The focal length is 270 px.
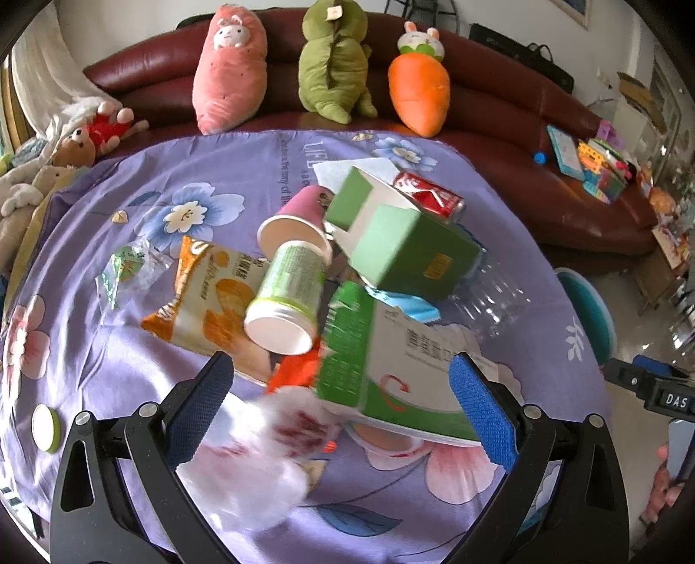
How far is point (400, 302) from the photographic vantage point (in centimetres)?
21.3

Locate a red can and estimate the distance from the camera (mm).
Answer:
(430,199), 297 mm

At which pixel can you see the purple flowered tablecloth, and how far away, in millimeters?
[130,347], 193 millimeters

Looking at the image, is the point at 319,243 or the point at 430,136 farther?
the point at 430,136

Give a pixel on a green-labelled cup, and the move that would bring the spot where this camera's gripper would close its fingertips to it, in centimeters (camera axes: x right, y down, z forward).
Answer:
[291,299], offset (-3.5, -2.2, 6.3)

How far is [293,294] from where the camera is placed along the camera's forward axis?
0.198 meters

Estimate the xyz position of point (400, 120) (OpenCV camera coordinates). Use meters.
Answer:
(0.223, -0.595, 0.836)

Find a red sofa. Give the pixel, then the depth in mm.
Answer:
[499, 108], 859 mm

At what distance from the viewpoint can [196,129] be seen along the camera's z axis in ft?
2.290

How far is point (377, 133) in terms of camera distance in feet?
1.728

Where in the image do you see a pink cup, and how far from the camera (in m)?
(295, 221), 0.228 m

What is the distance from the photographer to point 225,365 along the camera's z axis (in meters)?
0.097

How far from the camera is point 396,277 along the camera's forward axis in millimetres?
182

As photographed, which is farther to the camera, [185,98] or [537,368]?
[185,98]

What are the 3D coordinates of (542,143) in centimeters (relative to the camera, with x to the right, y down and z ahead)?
(104.5, -71.5, 93.8)

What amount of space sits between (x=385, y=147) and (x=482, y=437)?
0.531m

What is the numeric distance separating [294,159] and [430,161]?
27.1 centimetres

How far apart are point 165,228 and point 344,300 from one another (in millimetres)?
293

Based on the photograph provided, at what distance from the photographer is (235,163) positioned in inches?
16.12

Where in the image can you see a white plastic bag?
[260, 460]

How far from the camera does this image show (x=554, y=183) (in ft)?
2.375

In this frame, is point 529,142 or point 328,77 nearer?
point 328,77

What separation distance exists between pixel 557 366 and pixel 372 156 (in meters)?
0.441
